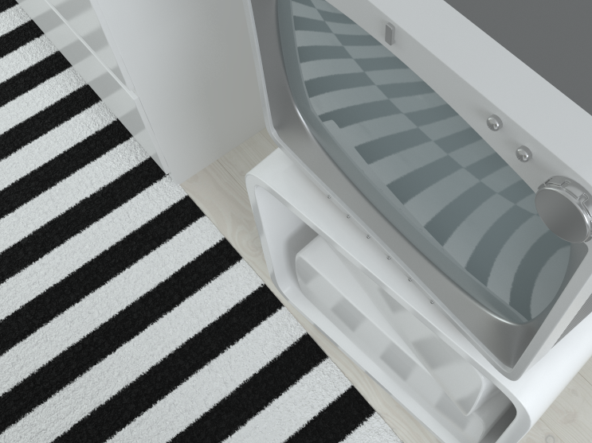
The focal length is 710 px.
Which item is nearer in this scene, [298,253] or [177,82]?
[298,253]

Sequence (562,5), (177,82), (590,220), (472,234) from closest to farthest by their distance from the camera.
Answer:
(590,220) < (562,5) < (472,234) < (177,82)

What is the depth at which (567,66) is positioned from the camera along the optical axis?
1.50 feet

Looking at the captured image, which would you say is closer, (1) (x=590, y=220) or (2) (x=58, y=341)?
(1) (x=590, y=220)

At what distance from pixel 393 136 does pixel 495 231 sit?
12 cm

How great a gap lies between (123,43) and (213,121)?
0.30 meters

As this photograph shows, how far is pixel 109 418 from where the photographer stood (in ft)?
4.03

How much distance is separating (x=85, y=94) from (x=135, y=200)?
312 mm

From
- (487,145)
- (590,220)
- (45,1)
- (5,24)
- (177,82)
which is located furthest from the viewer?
(5,24)

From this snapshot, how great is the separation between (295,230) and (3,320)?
0.61m

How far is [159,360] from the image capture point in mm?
1272

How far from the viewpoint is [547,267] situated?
55 centimetres

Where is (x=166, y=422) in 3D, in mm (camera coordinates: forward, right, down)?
(1217, -221, 345)

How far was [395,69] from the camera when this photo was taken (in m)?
0.56

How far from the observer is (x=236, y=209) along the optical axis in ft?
4.65

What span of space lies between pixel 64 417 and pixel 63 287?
251 millimetres

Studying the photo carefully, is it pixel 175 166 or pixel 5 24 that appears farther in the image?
pixel 5 24

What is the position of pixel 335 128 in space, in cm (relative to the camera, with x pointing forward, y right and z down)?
(72, 4, -10)

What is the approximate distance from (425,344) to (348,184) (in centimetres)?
24

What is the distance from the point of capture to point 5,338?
132 cm

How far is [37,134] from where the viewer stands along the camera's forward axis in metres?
1.54

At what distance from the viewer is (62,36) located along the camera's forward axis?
1.43 m

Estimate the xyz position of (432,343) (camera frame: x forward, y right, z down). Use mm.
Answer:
(855, 167, 149)
